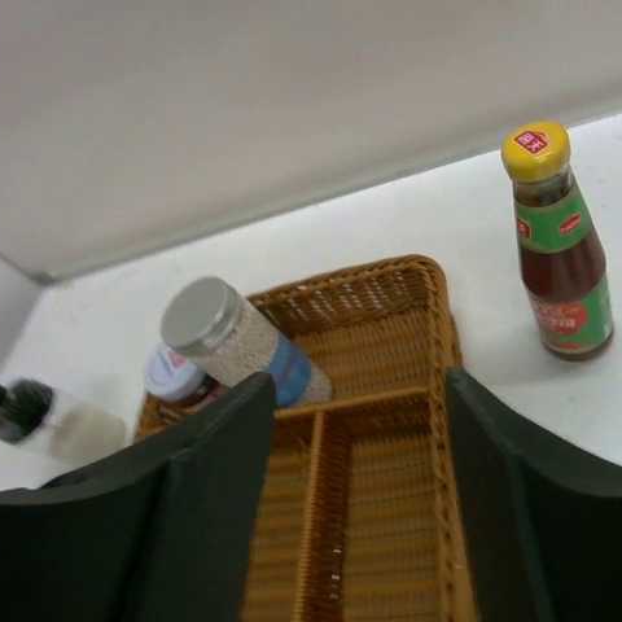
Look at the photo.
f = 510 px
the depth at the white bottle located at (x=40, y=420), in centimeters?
46.8 cm
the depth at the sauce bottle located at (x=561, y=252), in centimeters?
28.6 cm
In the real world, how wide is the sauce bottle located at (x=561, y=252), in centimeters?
4.3 cm
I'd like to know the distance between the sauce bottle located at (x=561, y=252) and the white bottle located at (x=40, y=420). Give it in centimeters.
47.2 cm
